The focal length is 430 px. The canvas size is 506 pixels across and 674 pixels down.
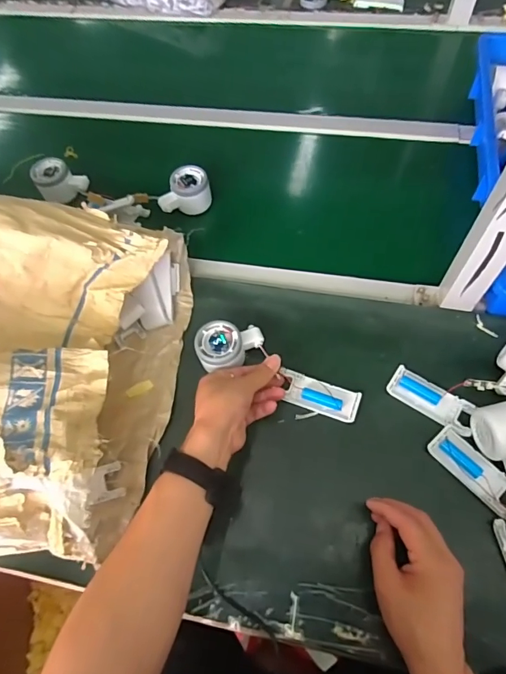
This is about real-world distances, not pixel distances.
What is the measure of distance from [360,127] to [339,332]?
1.467ft

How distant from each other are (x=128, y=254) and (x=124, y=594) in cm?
35.4

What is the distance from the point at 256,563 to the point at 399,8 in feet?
3.760

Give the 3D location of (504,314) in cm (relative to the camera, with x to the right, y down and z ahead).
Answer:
(32.4, -2.9, 55.1)

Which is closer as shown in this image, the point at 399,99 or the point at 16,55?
the point at 399,99

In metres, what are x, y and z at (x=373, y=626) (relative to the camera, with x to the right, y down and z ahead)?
(0.120, 0.288, 0.419)

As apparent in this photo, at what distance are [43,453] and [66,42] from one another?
3.989 ft

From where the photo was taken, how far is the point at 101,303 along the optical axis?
0.512 meters

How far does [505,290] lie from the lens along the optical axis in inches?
19.86

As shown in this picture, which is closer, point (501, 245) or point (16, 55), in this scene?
point (501, 245)

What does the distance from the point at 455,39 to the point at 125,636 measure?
4.000 ft

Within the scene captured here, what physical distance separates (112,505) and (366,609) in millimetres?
287

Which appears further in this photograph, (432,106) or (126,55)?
(126,55)

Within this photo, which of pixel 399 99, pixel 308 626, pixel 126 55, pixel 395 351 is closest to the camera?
pixel 308 626

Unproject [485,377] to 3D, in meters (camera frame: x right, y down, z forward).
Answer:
(0.287, 0.050, 0.524)

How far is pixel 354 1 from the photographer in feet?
3.246

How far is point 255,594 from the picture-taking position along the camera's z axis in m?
0.444

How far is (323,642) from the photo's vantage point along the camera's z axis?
415 mm

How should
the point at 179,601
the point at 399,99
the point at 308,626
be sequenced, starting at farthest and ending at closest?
the point at 399,99 → the point at 308,626 → the point at 179,601

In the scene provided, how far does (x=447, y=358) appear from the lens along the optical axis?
0.541m

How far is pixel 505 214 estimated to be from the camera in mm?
414

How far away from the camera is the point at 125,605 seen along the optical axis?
0.323 metres

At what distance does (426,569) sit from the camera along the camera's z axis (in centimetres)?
37.3
